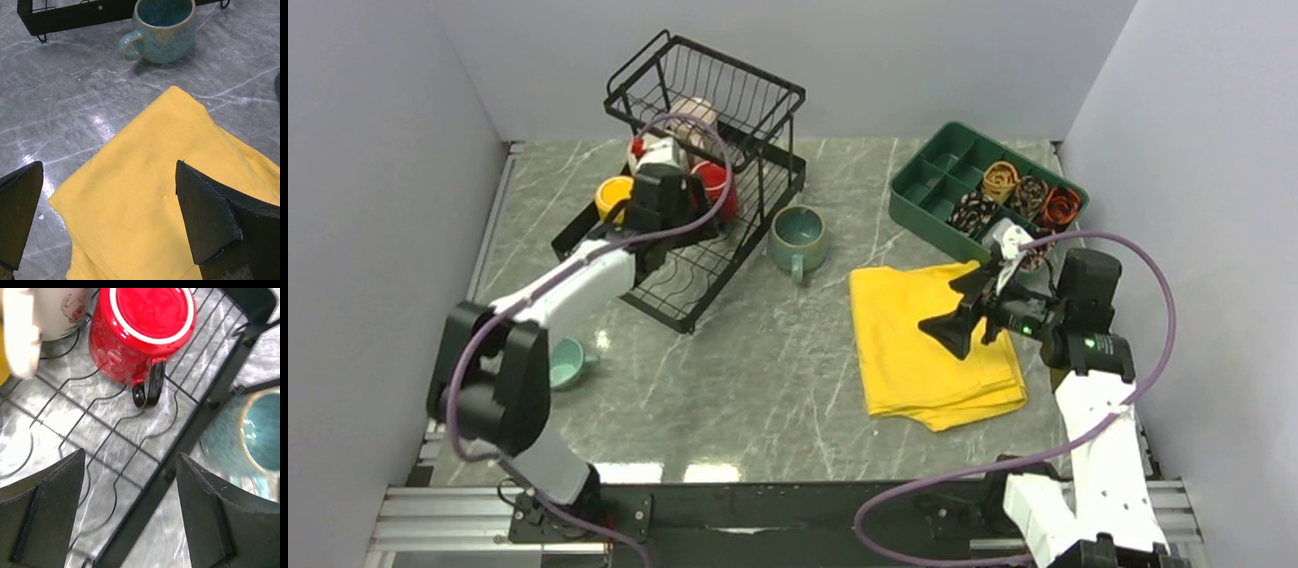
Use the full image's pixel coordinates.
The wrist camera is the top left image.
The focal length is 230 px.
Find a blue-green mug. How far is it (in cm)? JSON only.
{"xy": [160, 29], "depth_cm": 33.3}
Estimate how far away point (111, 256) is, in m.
0.282
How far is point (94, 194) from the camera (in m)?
0.314
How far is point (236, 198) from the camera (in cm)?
8.5
